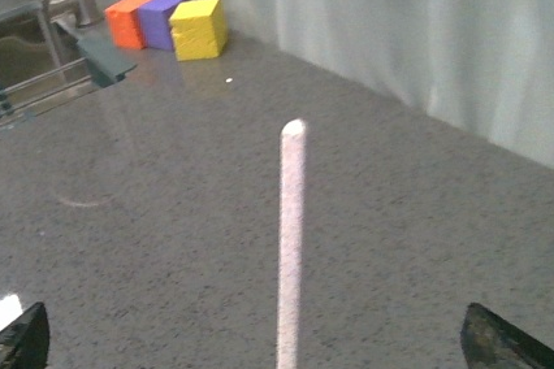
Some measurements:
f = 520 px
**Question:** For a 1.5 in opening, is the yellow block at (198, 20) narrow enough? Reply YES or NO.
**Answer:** NO.

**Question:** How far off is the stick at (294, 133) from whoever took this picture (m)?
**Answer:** It's 0.14 m away.

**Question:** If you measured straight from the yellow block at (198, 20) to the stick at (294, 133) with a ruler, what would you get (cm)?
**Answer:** Roughly 60 cm in a straight line.

